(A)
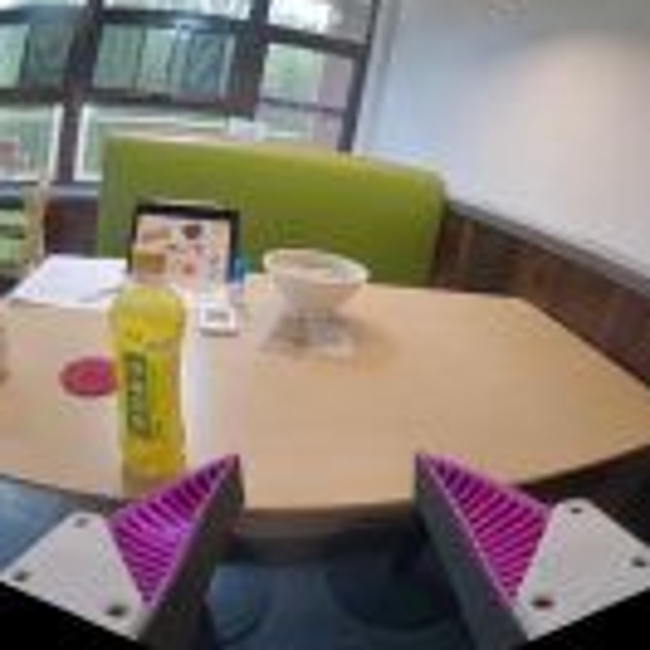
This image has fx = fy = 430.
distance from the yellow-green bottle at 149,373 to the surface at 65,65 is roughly 11.1 feet
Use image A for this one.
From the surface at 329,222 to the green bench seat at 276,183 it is 0.8 feet.
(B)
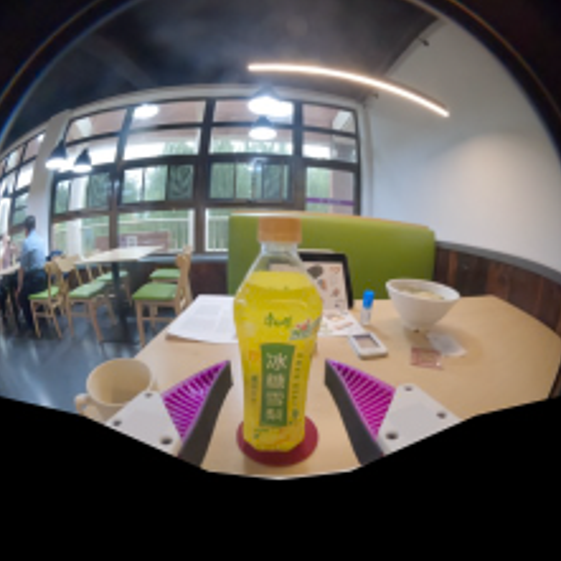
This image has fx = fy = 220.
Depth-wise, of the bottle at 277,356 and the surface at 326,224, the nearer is the bottle at 277,356.
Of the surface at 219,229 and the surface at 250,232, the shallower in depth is the surface at 250,232.
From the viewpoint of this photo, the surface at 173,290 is 5.9 feet away.
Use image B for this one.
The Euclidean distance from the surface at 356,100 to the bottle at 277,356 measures 12.1 feet.
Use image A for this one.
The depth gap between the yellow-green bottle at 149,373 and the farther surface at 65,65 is 6.6 feet.
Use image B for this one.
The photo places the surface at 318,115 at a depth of 8.7 feet.
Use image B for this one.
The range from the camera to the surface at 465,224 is 3.5 feet.
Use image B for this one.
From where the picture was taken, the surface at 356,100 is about 7.6 feet away.
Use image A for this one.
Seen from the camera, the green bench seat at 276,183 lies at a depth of 4.8 feet.
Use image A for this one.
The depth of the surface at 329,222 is 5.2 feet.
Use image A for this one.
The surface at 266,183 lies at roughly 4.8 feet from the camera.
